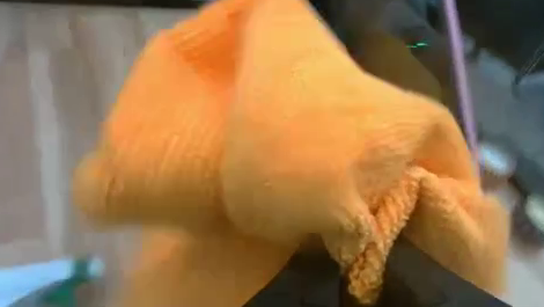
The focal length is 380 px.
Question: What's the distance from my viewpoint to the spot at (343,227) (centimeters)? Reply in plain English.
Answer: Roughly 7.8 centimeters from the viewpoint.

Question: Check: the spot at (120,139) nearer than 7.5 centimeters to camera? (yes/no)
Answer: No

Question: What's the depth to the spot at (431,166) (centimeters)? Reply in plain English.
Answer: Approximately 9.3 centimeters.

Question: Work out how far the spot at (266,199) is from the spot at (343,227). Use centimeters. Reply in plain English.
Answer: Roughly 1.9 centimeters in a straight line.

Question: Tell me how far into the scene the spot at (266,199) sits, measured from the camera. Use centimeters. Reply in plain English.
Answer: Its depth is about 8.7 centimeters.

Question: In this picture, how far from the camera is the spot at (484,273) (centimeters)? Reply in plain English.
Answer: Somewhere near 8.6 centimeters.

